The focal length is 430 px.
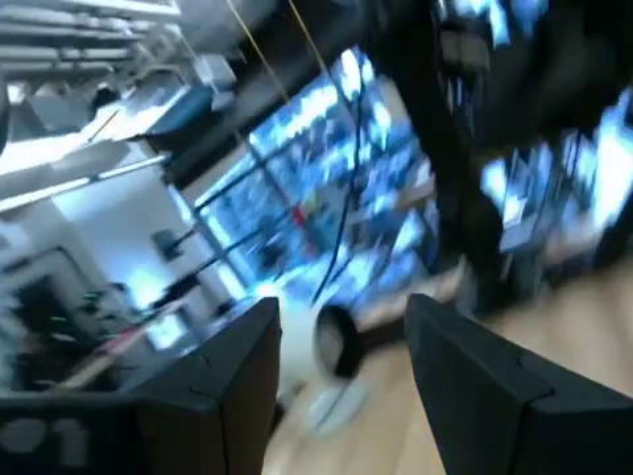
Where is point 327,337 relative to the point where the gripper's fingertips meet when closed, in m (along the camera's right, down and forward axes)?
(0.005, 0.104, 0.425)

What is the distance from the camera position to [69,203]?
12.338 feet

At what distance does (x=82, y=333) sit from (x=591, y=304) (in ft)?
12.375

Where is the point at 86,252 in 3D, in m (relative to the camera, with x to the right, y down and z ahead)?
(-2.025, 0.133, 3.698)

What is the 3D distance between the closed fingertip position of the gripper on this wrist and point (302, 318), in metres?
0.451

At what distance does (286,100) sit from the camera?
13.326 feet

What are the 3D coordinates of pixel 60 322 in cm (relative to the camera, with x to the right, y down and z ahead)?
(-207.8, 68.8, 338.8)

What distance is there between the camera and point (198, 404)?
0.055m

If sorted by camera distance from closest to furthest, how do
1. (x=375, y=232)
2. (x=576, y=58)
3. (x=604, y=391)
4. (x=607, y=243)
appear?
(x=604, y=391)
(x=576, y=58)
(x=607, y=243)
(x=375, y=232)

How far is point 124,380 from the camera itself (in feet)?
11.138

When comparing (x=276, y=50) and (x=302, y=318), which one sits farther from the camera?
(x=276, y=50)

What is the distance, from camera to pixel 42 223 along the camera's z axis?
3584 mm

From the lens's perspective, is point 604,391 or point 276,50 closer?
point 604,391

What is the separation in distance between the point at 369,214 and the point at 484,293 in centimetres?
304.8

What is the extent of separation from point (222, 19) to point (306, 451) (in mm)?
3952

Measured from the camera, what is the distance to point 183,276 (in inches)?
160.85

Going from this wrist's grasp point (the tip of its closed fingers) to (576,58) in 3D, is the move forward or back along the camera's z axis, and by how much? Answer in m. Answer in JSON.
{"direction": "forward", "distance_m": 0.120}

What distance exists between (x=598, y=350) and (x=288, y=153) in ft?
12.684

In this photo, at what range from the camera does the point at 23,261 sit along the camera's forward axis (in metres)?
3.405

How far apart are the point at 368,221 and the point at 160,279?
1.993 meters

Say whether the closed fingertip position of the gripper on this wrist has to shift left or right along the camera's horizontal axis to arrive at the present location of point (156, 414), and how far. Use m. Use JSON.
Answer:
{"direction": "left", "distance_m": 0.022}

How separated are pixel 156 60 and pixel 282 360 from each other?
147.66 inches

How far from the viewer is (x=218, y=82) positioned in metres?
3.996

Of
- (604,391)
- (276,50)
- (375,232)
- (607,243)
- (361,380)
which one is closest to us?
(604,391)

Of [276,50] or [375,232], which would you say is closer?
[375,232]

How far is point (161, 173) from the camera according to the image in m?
4.357

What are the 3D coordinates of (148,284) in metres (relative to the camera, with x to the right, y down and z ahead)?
(-1.542, 0.428, 3.871)
